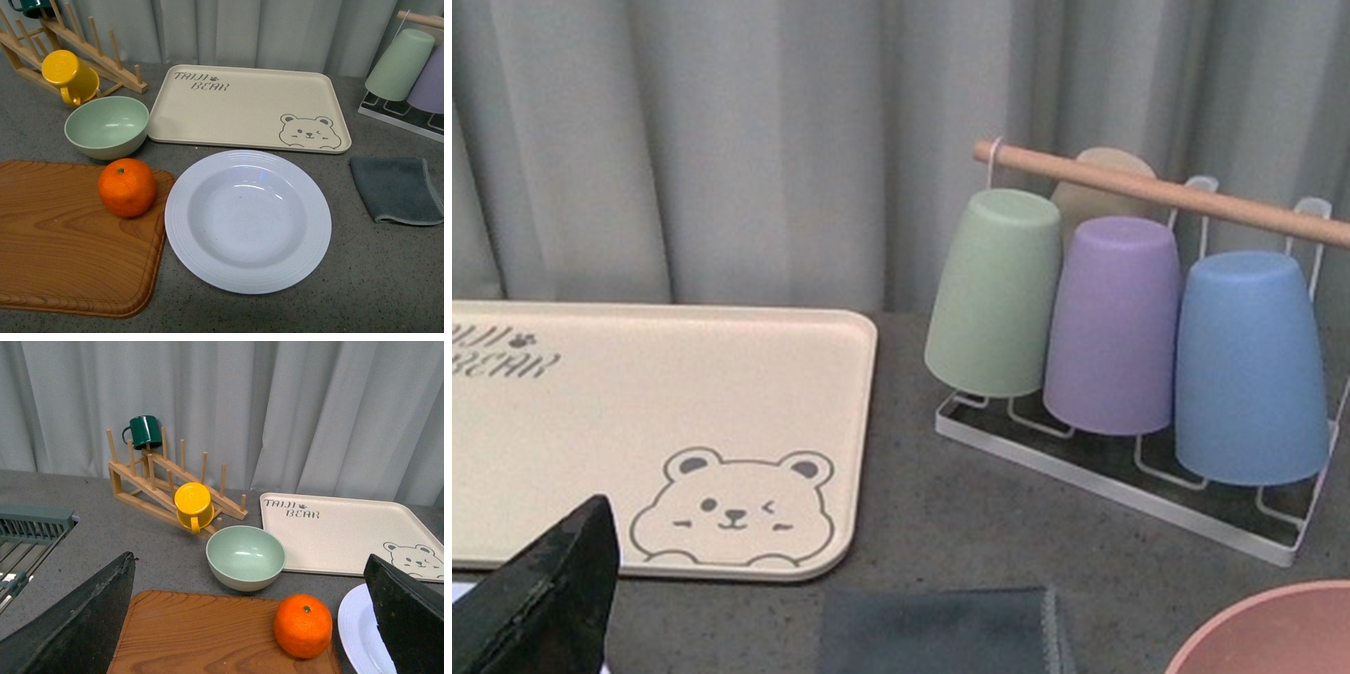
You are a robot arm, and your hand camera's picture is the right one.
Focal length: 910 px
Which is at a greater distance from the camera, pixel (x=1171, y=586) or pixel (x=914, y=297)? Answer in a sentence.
That would be pixel (x=914, y=297).

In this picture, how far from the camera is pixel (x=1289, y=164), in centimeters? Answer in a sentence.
The depth is 66.8 cm.

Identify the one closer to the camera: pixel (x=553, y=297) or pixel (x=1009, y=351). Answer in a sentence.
The nearer one is pixel (x=1009, y=351).

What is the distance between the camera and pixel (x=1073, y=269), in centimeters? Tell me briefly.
Roughly 49.3 cm from the viewpoint.

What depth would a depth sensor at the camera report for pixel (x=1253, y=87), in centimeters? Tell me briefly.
Approximately 66.1 cm.

